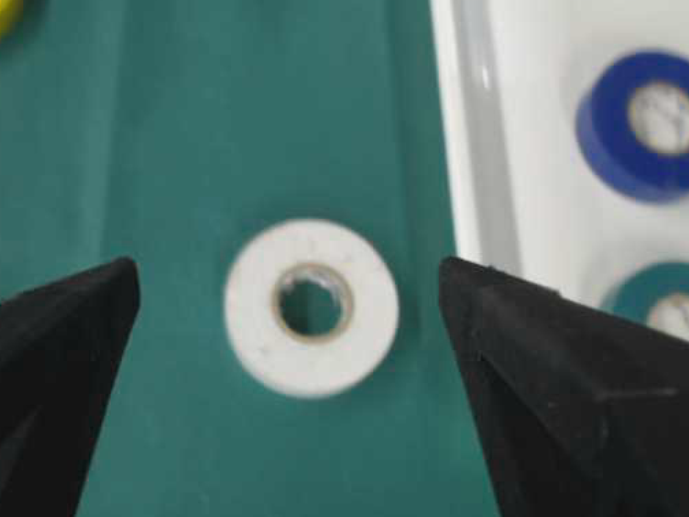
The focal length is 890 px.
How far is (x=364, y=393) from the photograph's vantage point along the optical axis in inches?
15.29

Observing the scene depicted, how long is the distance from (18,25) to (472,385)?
35.0 cm

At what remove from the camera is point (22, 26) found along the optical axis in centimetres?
41.2

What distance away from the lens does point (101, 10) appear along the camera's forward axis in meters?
0.420

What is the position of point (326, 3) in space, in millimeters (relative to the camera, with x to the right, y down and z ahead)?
(-9, -126, 439)

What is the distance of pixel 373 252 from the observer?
1.284 ft

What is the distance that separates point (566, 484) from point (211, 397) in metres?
0.273

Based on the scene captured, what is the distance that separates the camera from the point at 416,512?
377 mm

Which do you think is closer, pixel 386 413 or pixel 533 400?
pixel 533 400

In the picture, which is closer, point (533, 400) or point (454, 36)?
point (533, 400)

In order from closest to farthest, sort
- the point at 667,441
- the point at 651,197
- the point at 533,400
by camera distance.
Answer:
1. the point at 667,441
2. the point at 533,400
3. the point at 651,197

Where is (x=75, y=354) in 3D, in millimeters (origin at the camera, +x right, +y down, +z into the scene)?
(-38, 14, 123)

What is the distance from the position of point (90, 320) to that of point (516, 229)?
31.6 cm

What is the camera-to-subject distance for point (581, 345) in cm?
10.6

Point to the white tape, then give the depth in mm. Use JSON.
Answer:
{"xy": [311, 307], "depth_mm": 396}

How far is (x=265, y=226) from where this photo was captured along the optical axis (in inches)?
15.87

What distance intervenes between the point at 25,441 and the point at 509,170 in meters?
0.337

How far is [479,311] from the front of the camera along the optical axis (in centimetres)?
13.1
